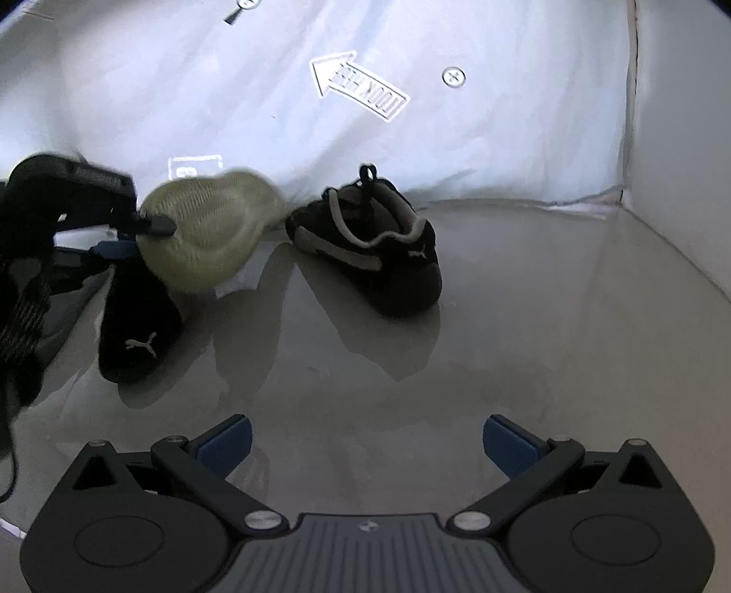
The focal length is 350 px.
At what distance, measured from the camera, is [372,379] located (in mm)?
257

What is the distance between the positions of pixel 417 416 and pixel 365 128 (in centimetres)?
37.0

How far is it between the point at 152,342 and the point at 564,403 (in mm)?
343

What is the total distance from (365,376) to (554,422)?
0.463 feet

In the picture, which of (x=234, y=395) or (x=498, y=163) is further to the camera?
(x=498, y=163)

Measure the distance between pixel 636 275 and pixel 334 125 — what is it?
0.42 meters

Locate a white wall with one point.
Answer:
[690, 189]

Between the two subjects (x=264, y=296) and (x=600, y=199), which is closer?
(x=264, y=296)

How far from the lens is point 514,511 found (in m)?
0.06

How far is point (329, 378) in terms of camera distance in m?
0.26

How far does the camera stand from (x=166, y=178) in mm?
444

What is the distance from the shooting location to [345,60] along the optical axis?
0.38m

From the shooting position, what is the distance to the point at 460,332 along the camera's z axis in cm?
28.7

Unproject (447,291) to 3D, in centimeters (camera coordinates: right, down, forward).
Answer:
(7.7, -0.5, 33.3)

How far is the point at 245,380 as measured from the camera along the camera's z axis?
0.27m

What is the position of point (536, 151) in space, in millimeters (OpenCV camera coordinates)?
(247, -219, 453)

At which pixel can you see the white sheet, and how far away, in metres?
[487,146], 0.453 metres

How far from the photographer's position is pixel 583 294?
0.31m

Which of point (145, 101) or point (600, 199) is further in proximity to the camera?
point (600, 199)
